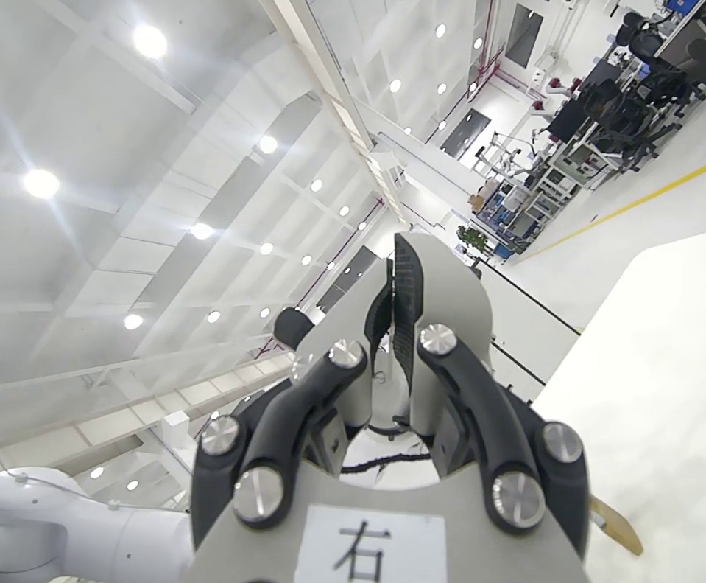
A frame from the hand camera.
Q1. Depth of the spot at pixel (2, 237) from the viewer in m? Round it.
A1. Looks like 2.5 m.

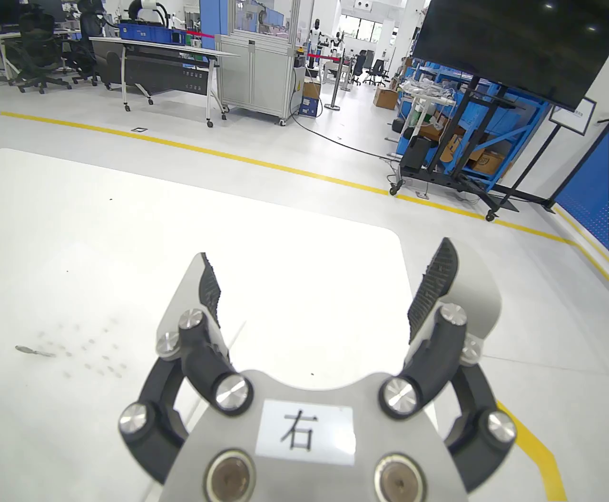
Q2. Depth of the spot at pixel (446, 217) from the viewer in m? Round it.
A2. Looks like 1.9 m.

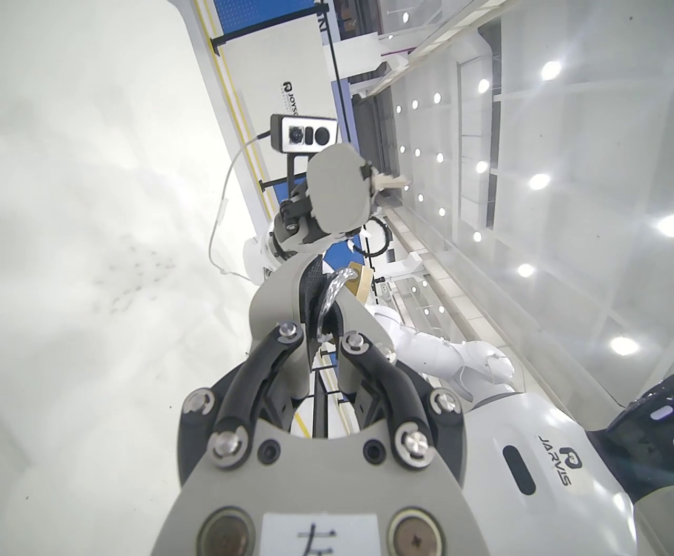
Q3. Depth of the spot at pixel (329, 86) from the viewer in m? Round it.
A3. Looks like 2.5 m.

